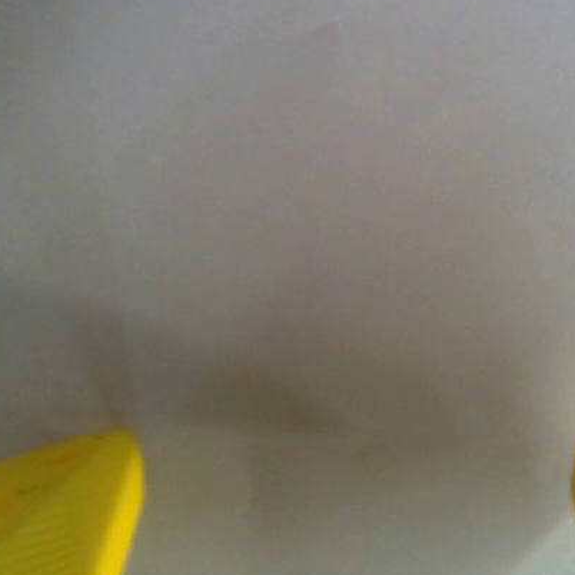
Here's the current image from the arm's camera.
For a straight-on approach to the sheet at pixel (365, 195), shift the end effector one millimetre right and thirty-nine millimetres up.
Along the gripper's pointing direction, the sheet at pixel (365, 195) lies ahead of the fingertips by twenty millimetres.
